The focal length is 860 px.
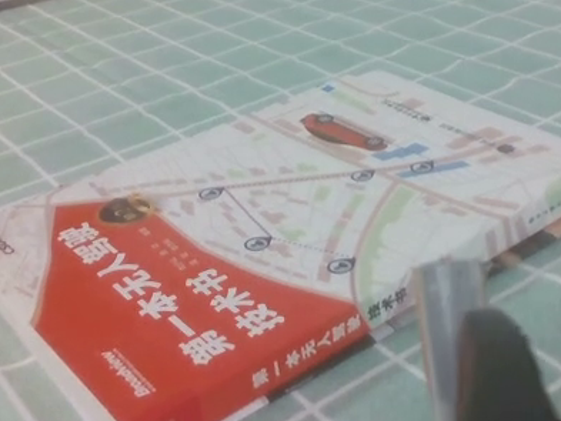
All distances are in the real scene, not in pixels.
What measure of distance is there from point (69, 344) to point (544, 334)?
0.582 feet

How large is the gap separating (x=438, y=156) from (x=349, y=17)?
0.940 feet

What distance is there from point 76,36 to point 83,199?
0.320m

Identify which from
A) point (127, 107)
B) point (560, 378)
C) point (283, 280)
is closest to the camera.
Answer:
point (560, 378)

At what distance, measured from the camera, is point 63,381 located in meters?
0.308

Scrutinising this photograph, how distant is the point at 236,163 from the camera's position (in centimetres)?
43.9

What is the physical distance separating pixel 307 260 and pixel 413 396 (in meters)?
0.077

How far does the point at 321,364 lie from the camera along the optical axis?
1.041 feet

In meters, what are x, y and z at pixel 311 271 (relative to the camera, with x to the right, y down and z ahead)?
(0.013, 0.025, 0.346)

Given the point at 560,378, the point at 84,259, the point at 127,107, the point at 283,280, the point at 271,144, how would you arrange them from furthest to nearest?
the point at 127,107, the point at 271,144, the point at 84,259, the point at 283,280, the point at 560,378

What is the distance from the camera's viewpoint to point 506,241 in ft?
1.210

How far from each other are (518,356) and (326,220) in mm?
286

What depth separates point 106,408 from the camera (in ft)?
0.924

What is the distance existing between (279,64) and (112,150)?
6.03 inches

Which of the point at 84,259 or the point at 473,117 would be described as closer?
the point at 84,259

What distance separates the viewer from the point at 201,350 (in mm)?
303

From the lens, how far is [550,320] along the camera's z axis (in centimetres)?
33.5

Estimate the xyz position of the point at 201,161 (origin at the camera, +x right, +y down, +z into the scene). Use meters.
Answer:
(-0.040, -0.025, 0.445)

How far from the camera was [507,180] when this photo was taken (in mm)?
397

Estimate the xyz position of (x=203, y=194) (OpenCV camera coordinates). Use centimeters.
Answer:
(-3.7, -0.8, 41.3)

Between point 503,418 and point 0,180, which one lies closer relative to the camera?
point 503,418

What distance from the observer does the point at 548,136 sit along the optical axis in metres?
0.449
